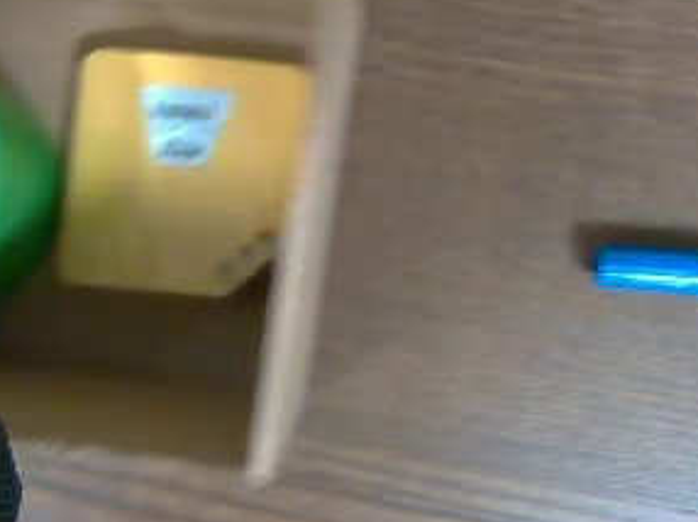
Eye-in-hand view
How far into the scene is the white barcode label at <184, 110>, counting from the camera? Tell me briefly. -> Approximately 26.7 cm.
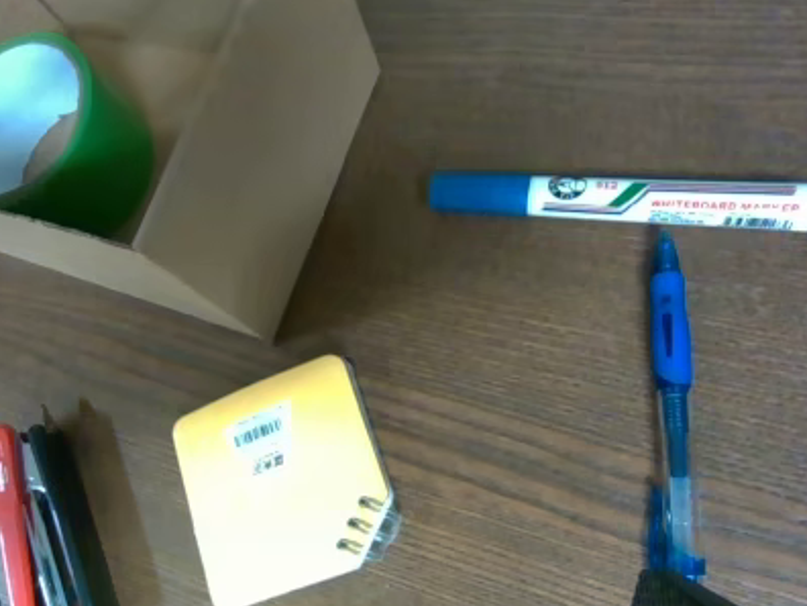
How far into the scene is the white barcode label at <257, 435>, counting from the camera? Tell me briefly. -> Approximately 26.0 cm.
